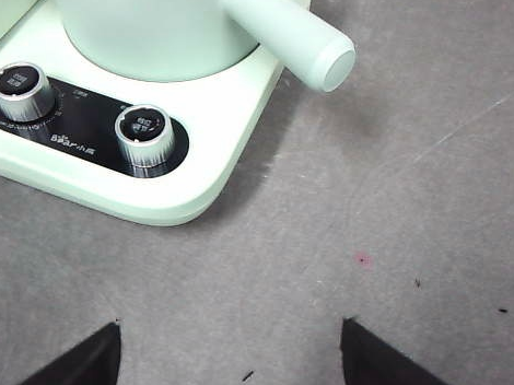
Should the TCP slide left or right to align with the pot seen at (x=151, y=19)? My answer: left.
Forward distance along the approach axis, fingertips to the pot (metres)? 0.207 m along the approach axis.
In the gripper's own coordinates, how far up or down is the pot from its approach axis (metres)? Just 0.077 m up.
